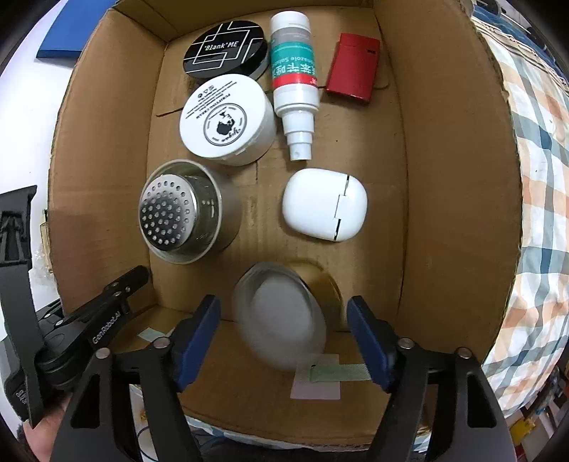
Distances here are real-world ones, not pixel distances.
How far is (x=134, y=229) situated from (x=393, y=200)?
234mm

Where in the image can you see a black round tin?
[225,50]

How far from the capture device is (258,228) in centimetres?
17.4

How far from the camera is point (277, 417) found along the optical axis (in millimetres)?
91

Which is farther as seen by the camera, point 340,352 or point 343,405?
point 340,352

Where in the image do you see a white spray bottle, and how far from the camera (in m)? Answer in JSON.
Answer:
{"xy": [295, 82], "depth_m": 0.122}

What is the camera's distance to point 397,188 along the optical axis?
0.148 metres

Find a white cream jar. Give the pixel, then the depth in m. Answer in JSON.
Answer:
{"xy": [228, 121], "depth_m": 0.130}

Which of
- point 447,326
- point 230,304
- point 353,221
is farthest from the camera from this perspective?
point 230,304

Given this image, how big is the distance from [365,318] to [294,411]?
6.8 centimetres

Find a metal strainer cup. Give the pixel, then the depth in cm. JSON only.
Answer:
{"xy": [185, 217], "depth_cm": 12.0}

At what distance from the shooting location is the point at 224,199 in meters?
0.133

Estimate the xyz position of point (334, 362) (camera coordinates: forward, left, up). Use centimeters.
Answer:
(13.6, -3.7, -8.6)

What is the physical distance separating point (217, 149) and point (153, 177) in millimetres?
51

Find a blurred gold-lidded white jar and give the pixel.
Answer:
(285, 316)

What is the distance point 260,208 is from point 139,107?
0.173 metres

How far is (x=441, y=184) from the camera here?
94 millimetres

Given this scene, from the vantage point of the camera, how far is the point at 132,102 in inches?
5.79

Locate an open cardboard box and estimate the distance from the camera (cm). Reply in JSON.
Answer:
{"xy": [445, 199], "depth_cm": 9.2}

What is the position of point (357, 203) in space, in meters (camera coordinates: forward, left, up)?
(0.133, -0.047, 0.025)

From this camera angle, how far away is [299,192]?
14.0 cm

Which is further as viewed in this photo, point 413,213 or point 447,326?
point 413,213

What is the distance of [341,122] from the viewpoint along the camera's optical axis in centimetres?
14.8
